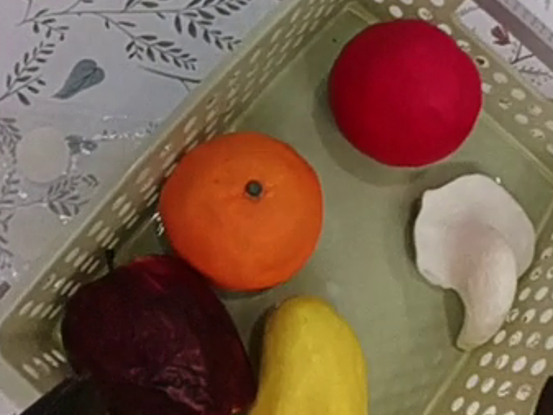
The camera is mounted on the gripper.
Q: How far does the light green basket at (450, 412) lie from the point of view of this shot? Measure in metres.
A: Estimated at 0.269m.
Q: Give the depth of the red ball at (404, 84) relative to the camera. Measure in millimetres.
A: It's 263mm away.
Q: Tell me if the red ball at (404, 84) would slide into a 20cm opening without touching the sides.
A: yes
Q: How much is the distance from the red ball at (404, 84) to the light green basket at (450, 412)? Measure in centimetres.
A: Straight line: 17.6cm.
